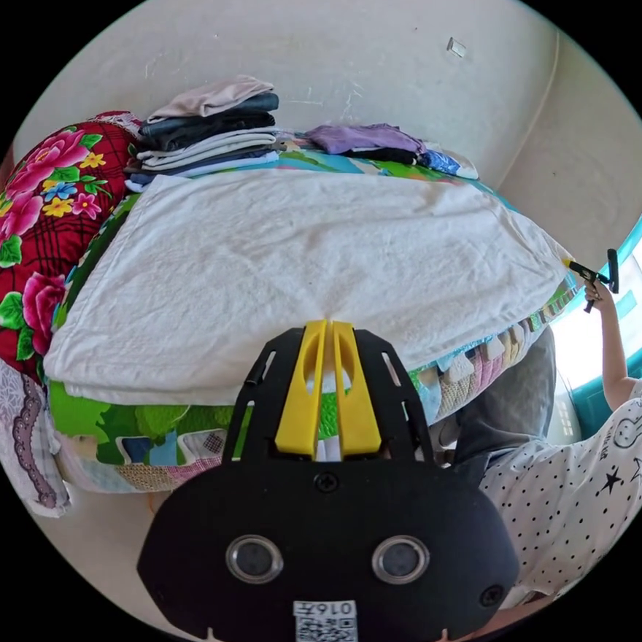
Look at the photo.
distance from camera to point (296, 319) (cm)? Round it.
I'd say 20cm.
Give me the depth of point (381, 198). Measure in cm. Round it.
Somewhere near 34cm.
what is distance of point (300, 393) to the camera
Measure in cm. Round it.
Around 8cm.
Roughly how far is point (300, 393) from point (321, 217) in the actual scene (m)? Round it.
About 0.27m apart.
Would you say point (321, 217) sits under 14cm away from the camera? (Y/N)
N
